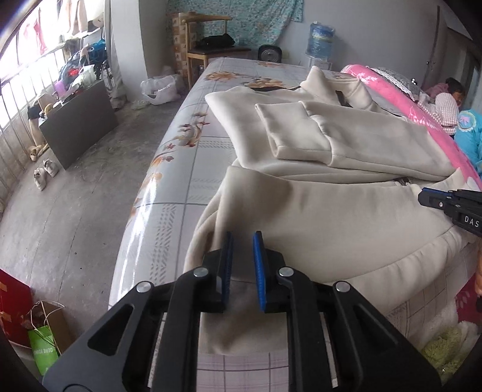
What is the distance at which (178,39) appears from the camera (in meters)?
1.192

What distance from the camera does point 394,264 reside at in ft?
0.378

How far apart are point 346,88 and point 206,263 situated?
0.449 m

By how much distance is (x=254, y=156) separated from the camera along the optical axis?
0.169 metres

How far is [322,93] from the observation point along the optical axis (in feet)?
0.967

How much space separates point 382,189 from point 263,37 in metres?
1.981

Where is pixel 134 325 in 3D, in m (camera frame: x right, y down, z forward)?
(-0.038, 0.047, 0.044)

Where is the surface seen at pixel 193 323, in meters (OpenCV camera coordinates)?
(-0.017, 0.045, 0.051)

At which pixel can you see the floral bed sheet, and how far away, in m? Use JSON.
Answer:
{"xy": [193, 145], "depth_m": 0.207}

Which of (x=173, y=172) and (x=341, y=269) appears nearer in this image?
(x=341, y=269)

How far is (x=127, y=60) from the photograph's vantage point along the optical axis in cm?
103.7

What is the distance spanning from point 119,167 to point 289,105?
952mm

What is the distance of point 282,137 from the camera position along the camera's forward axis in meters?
0.187

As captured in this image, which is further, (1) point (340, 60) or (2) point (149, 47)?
(1) point (340, 60)

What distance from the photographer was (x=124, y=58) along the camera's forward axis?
3.345 ft

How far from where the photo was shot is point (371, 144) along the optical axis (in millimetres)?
217

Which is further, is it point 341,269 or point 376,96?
point 376,96

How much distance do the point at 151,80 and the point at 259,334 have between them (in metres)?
1.629
